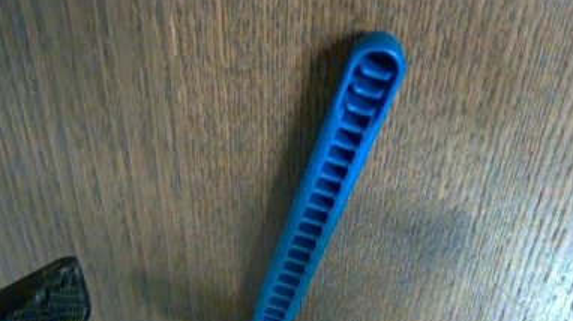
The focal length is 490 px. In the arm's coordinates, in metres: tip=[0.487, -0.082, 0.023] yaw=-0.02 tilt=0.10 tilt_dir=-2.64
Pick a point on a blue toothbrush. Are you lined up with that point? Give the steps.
Blue toothbrush: pixel (375, 66)
Where the gripper would land: (327, 218)
Gap right in the image ≈ 0.009 m
Gap up in the image ≈ 0.038 m
Image right, in the arm's axes = (cos(yaw), sin(yaw)) = (cos(-0.02), sin(-0.02)) = (1.000, -0.020)
Image up, in the arm's axes = (-sin(yaw), cos(yaw)) = (0.020, 1.000)
Move = gap right × image right + gap up × image up = 0.009 × (1.000, -0.020) + 0.038 × (0.020, 1.000) = (0.010, 0.038) m
Goal = tip + move = (0.487, -0.082) + (0.010, 0.038) = (0.497, -0.044) m
Distance to move = √(0.010² + 0.038²) = 0.039 m
Lined up (within 0.02 m)? 0.039 ≥ 0.02, so no
